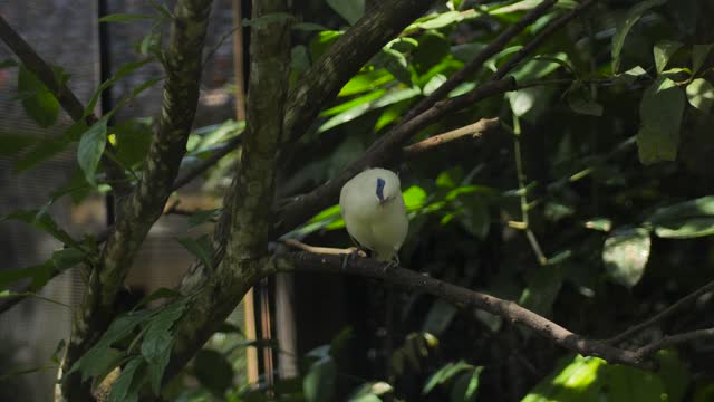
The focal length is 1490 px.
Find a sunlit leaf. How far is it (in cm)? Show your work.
Pixel: (626, 255)
Opposite edges: (620, 284), (633, 228)
Size in pixels = √((633 - 620)² + (284 - 228)²) = 57 px
True size ≈ 10.1 cm
Depth = focal length × true size / size in pixels = 1490 × 10.1 / 57 = 264.0 cm
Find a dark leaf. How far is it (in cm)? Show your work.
Pixel: (661, 122)
Opposite edges: (654, 162), (666, 78)
Size in pixels = √((666 - 654)² + (162 - 78)²) = 85 px
True size ≈ 12.9 cm
Depth = focal length × true size / size in pixels = 1490 × 12.9 / 85 = 226.1 cm
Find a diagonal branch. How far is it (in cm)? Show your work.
Pixel: (460, 299)
Opposite edges: (276, 259), (654, 366)
Size in pixels = √((654 - 276)² + (366 - 259)²) = 393 px
True size ≈ 53.4 cm
Depth = focal length × true size / size in pixels = 1490 × 53.4 / 393 = 202.5 cm
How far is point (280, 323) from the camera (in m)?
3.398
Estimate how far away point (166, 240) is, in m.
3.389
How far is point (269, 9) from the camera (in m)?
1.999
